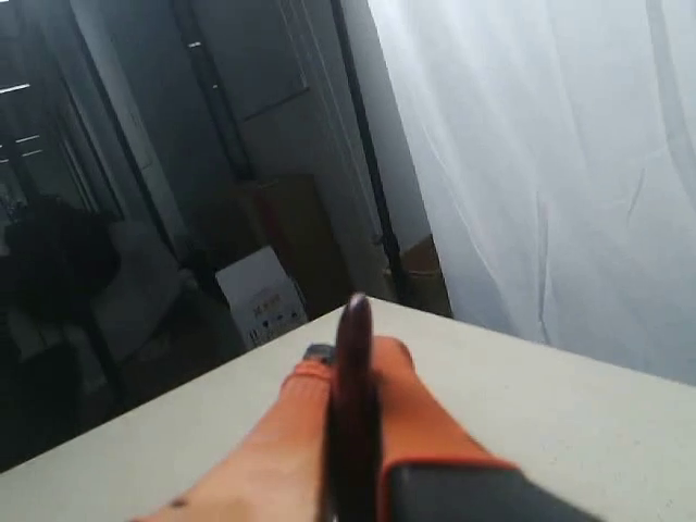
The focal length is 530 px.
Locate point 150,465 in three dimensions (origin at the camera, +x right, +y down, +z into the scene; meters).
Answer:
(-0.216, 0.251, 0.596)

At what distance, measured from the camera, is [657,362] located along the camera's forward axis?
619 mm

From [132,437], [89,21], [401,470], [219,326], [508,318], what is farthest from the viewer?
[89,21]

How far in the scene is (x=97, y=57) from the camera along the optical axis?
264.0 cm

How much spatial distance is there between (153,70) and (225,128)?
550 millimetres

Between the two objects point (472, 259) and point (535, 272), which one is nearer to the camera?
point (535, 272)

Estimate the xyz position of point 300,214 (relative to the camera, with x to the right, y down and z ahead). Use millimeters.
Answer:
(-154, -79, 1800)

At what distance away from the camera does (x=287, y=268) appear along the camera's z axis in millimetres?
1694

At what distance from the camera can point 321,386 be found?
0.310 ft

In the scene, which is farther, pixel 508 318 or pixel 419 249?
pixel 419 249

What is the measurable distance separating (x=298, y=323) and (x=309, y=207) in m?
0.429

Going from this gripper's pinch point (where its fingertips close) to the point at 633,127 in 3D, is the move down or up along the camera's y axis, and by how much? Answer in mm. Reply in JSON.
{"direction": "up", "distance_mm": 146}

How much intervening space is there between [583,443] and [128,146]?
8.815 ft

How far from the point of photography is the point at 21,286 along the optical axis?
138.1 cm

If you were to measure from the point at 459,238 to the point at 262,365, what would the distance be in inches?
13.86

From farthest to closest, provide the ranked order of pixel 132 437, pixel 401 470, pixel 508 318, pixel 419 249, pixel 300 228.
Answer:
1. pixel 300 228
2. pixel 419 249
3. pixel 508 318
4. pixel 132 437
5. pixel 401 470

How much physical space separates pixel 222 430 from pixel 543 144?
507 mm

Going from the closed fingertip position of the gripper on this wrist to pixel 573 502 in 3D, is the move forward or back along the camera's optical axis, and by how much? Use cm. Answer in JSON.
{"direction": "forward", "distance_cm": 24.9}

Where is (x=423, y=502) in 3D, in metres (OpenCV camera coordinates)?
(0.009, 0.030, 0.061)

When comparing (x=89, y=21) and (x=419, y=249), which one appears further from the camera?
(x=89, y=21)

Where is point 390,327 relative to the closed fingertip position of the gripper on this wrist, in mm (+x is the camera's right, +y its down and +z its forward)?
(62, 94, 640)

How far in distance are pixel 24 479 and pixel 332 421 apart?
74.1cm

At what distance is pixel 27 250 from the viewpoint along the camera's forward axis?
139.8 centimetres

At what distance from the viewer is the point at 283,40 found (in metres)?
1.651

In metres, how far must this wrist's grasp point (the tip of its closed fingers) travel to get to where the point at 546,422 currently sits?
0.398

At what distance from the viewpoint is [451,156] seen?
78.3 centimetres

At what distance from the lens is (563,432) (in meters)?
0.442
